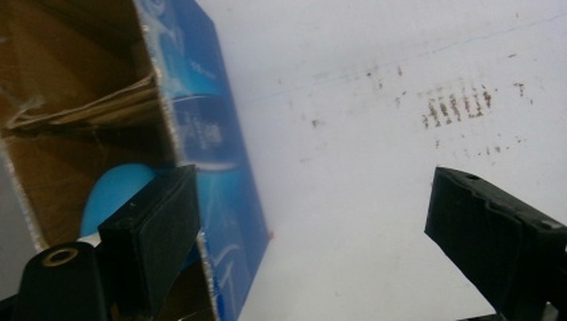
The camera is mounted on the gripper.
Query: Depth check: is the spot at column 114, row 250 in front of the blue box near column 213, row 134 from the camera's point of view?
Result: yes
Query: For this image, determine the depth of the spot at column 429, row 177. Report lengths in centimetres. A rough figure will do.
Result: It's 31 centimetres away.
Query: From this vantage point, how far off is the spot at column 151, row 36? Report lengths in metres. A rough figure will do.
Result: It's about 0.15 metres away.
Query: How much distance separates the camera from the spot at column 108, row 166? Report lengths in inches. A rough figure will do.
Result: 9 inches.
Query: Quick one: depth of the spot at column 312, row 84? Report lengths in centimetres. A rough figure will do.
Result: Maybe 31 centimetres.
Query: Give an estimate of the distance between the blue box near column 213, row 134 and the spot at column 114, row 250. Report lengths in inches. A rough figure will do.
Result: About 6 inches apart.
